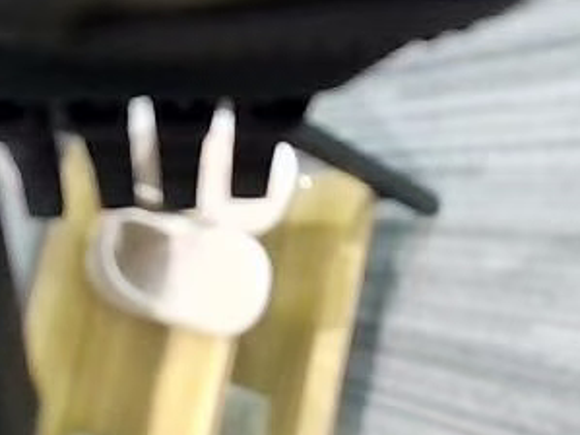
- Which has the larger distance to the camera, the spot at pixel (390, 134) or the spot at pixel (99, 391)? Answer in JSON.
- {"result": "spot at pixel (390, 134)"}
- Let me know whether the spot at pixel (8, 268) is farther from the camera than 20 cm. Answer in JSON.
- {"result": false}
- How far is the spot at pixel (418, 298) beyond the spot at pixel (39, 167) as seen from the camera, in cm? Answer in JSON.
- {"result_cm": 64.3}
- please estimate depth for the spot at pixel (499, 63)
Answer in cm. Answer in JSON.
- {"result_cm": 74.1}
- What's the range from the camera to the spot at pixel (385, 340), in cm? Answer in JSON.
- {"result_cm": 77.1}
- In three-dimensional space, how far apart are the spot at pixel (39, 167) and the spot at pixel (499, 63), in cm? Answer in JSON.
- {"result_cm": 71.5}
